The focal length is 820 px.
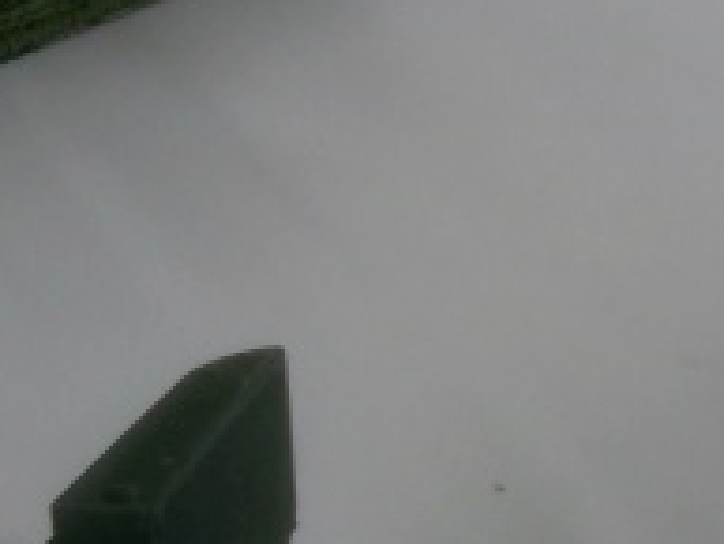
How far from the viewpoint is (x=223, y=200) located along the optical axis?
0.273 m

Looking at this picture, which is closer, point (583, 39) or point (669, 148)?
point (669, 148)

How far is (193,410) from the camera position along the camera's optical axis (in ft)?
0.282

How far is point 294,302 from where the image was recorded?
0.783 ft

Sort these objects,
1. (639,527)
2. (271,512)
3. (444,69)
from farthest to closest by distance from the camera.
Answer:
(444,69)
(639,527)
(271,512)

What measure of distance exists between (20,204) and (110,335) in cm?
7.2

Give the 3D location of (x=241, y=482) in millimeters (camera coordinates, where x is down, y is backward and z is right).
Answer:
(22, -86, -12)

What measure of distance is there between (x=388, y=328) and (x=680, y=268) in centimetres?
8.5

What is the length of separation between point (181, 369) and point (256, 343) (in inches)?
0.81

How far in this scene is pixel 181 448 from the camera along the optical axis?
3.08 inches

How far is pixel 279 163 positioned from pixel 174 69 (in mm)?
73

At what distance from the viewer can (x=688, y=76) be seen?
0.282 metres

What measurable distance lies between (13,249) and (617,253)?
0.184 m

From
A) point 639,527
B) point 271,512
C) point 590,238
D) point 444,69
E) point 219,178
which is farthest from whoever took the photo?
point 444,69

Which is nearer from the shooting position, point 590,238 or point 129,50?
point 590,238

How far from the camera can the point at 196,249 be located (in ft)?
0.853

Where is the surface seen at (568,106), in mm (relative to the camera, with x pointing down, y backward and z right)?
(-57, -280, 72)

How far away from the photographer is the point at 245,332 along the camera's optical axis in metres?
0.234

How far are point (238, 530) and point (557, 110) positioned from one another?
22.6 centimetres

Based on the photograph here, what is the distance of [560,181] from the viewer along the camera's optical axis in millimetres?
255

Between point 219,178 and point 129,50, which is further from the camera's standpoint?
point 129,50

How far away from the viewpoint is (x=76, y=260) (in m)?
0.264

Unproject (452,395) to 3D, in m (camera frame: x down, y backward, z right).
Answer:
(0.032, -0.208, 0.024)
